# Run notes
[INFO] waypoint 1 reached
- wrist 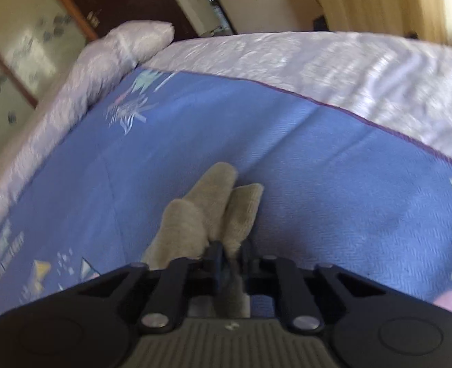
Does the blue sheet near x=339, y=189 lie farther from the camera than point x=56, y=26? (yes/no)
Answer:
no
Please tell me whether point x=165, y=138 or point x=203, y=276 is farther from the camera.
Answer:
point x=165, y=138
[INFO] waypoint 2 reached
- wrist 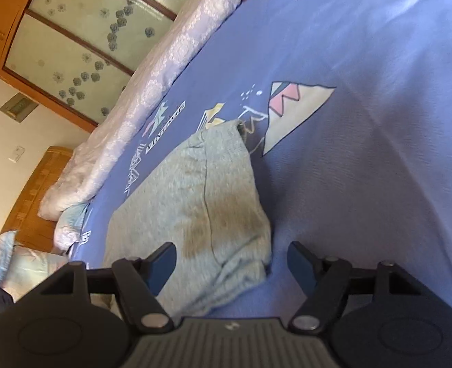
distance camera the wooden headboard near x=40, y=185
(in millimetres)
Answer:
approx. 1555 millimetres
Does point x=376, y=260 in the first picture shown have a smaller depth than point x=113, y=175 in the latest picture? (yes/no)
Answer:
yes
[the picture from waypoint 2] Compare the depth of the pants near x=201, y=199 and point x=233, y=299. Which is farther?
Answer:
the pants near x=201, y=199
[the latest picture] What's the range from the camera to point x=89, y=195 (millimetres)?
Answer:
approx. 1130 millimetres
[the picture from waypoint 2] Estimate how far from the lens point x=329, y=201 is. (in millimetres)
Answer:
approx. 138 millimetres
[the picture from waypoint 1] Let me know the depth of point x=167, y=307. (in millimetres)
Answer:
approx. 61 millimetres
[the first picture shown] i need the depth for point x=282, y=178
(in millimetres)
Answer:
approx. 193 millimetres
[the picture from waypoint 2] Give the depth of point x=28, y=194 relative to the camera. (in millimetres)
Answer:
approx. 1435 millimetres
